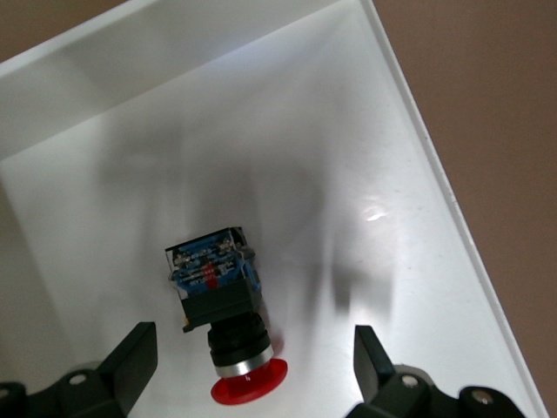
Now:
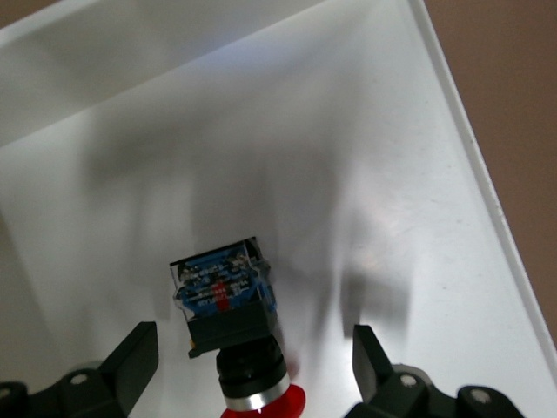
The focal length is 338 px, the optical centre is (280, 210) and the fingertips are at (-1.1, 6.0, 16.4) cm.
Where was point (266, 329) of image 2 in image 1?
[249, 304]
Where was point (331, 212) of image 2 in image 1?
[310, 205]
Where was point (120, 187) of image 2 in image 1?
[128, 185]
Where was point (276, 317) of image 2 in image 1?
[261, 297]
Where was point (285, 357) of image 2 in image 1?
[269, 333]
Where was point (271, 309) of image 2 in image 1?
[255, 288]
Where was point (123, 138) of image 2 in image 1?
[131, 139]
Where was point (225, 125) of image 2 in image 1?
[219, 128]
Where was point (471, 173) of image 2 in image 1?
[428, 166]
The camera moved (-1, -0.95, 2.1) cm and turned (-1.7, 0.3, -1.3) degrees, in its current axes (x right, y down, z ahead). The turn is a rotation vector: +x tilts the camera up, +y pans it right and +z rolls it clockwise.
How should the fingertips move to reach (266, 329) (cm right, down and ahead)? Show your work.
In image 1: (249, 304)
Lens distortion: small
With the camera's turn undone = (249, 304) rotated by (1.7, -0.3, 1.3) degrees = (245, 293)
Shift in y = 293 - 329 = -36 px
Pixels from centre = 293 - 210 = 83 px
Depth = (focal length · move down - pixels from centre · move ahead) / shift = (338 · (-0.95) - 83 · 2.1) / (-36) = (-321.1 - 174.3) / (-36) = -495.4 / (-36) = 13.8 cm
Right of the camera = (x - centre x) · depth / focal length = (266 - 280) · 13.8 / 338 = -0.6 cm
Down from the camera = (y - centre y) · depth / focal length = (329 - 210) · 13.8 / 338 = 4.9 cm
From the fingertips = (right, down, depth) - fingertips = (-0.6, 4.9, 13.8) - (-1.1, 6.0, 16.4) = (0.5, -1.1, -2.6) cm
Between the fingers? maybe
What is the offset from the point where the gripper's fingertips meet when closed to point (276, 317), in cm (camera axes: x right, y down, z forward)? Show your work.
In image 1: (261, 297)
Lens distortion: small
With the camera's turn undone = (261, 297) rotated by (1.7, -0.3, 1.3) degrees = (258, 286)
Shift in y = 286 - 317 = -31 px
Pixels from centre = 286 - 210 = 76 px
Depth = (focal length · move down - pixels from centre · move ahead) / shift = (338 · (-0.95) - 76 · 2.1) / (-31) = (-321.1 - 159.6) / (-31) = -480.7 / (-31) = 15.5 cm
Right of the camera = (x - centre x) · depth / focal length = (276 - 280) · 15.5 / 338 = -0.2 cm
Down from the camera = (y - centre y) · depth / focal length = (317 - 210) · 15.5 / 338 = 4.9 cm
From the fingertips = (right, down, depth) - fingertips = (-0.2, 4.9, 15.5) - (-1.1, 6.0, 16.4) = (0.9, -1.1, -0.9) cm
Between the fingers? maybe
